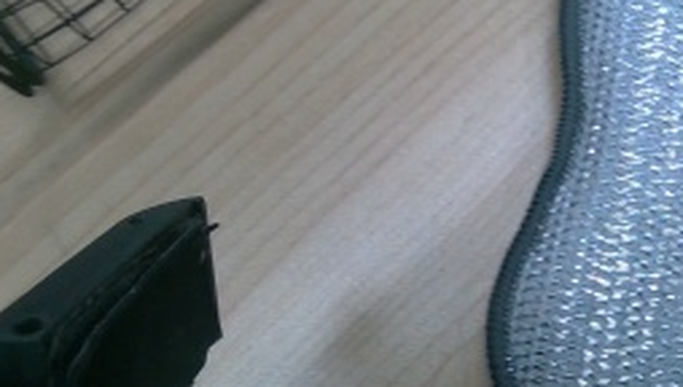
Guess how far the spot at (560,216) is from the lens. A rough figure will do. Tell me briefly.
5 inches or so.
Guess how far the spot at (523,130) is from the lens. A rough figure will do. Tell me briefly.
6 inches or so.
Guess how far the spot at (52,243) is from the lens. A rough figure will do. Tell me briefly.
7 inches or so.
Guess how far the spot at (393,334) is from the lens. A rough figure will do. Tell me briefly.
6 inches or so.
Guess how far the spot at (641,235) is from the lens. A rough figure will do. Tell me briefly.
5 inches or so.
